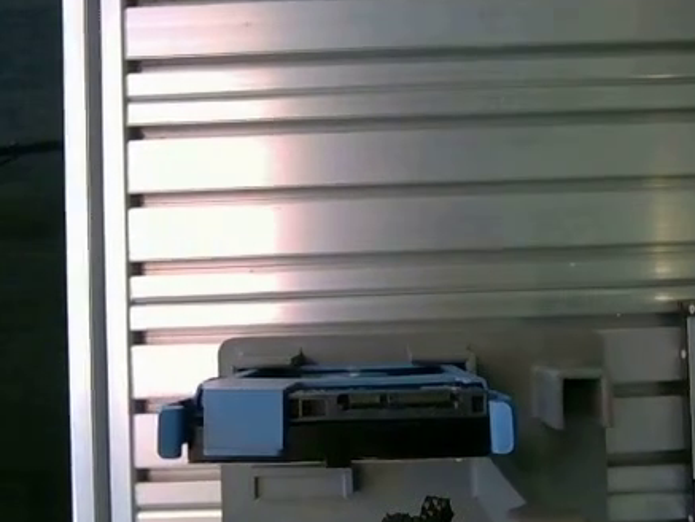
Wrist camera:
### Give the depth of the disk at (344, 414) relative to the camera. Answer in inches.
~8.1 in.

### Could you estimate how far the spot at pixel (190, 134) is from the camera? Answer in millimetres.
~378 mm.

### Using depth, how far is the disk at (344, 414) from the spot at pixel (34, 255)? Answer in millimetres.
~1177 mm.

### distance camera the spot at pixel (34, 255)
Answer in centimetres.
~122.0 cm.

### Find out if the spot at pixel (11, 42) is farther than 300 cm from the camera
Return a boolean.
False

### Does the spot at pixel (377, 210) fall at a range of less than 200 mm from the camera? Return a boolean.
False

